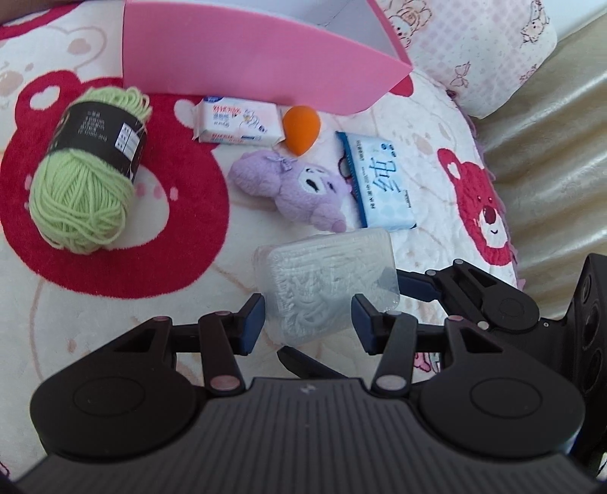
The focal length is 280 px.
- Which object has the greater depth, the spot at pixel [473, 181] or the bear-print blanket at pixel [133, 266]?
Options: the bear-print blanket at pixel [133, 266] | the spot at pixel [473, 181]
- the spot at pixel [473, 181]
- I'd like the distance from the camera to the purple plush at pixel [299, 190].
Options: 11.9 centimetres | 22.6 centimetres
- 22.6 centimetres
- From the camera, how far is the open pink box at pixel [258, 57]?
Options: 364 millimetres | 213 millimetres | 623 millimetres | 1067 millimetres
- 213 millimetres
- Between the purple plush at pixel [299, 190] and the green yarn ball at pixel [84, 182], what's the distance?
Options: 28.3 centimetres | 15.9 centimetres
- 15.9 centimetres
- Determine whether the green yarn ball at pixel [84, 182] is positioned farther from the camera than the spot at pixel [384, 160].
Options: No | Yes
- No
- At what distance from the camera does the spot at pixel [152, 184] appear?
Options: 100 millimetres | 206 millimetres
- 206 millimetres
